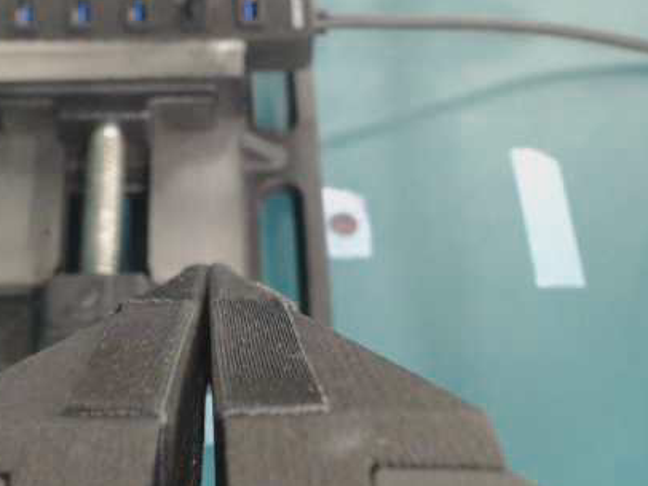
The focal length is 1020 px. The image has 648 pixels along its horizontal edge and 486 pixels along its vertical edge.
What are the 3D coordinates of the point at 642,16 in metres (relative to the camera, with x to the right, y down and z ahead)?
(0.139, -0.099, 0.455)

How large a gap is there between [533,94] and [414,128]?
0.178ft

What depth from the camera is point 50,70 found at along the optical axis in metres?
0.347

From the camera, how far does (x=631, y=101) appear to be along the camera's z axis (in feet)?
1.414

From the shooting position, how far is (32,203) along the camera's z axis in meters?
0.353

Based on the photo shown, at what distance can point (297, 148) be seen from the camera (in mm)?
396

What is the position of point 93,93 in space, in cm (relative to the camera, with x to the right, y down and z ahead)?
(-8.0, -5.2, 35.0)

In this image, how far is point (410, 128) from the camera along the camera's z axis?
415mm

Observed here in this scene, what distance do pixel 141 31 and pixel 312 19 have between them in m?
0.062

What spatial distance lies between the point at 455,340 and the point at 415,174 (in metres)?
0.071

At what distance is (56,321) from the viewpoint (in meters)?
0.305

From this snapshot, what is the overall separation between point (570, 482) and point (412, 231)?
0.107 metres

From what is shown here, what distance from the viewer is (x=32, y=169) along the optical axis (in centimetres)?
36.0

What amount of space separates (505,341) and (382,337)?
44mm

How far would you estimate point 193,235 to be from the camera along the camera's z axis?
0.352 m

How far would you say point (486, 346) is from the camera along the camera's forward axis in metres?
0.369

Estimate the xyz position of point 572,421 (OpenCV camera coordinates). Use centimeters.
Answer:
(8.5, 6.2, 35.9)
